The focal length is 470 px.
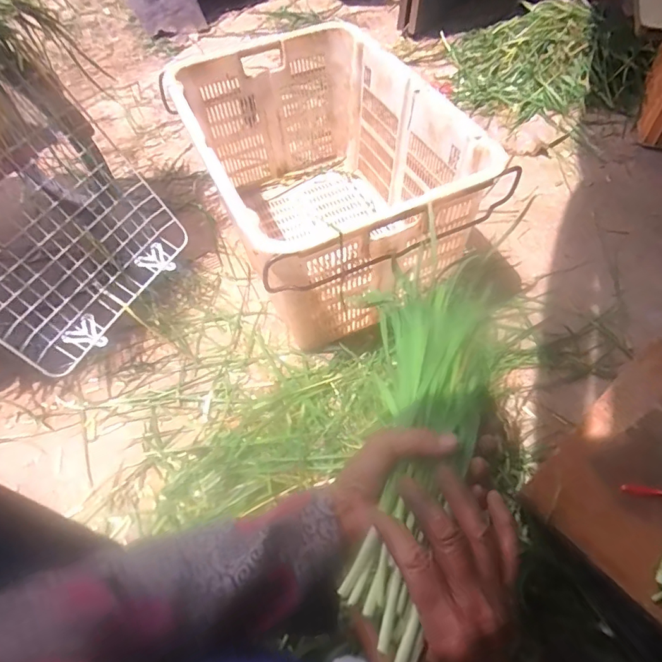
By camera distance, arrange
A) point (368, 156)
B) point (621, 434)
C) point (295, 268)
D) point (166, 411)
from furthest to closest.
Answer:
1. point (368, 156)
2. point (166, 411)
3. point (295, 268)
4. point (621, 434)

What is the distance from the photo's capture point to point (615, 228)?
1294 millimetres

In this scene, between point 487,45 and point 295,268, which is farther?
point 487,45

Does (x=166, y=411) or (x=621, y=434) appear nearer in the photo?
(x=621, y=434)

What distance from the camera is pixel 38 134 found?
35.73 inches

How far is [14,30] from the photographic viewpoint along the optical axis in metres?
0.807

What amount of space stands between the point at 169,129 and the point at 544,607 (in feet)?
5.511

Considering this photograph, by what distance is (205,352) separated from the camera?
3.560 feet

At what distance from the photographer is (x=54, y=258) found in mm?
923

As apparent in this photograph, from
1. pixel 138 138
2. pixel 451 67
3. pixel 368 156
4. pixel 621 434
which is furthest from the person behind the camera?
pixel 451 67

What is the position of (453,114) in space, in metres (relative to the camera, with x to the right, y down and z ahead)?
(0.252, -0.447, 0.968)

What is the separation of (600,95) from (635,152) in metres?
0.280

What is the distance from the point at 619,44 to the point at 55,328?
1993 millimetres

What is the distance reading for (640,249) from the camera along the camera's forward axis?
1.241 m

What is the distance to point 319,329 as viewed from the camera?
101.5 centimetres

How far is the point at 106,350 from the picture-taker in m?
1.099

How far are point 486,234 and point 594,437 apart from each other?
0.801m

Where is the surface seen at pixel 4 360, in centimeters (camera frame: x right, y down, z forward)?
(-76.9, 6.9, 110.8)

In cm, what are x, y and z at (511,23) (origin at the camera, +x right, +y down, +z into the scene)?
(69.5, -118.7, 181.1)

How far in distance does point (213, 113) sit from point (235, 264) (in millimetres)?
405

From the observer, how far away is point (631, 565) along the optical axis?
1.773 feet

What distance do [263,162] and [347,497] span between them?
4.017ft

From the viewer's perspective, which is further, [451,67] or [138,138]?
[451,67]
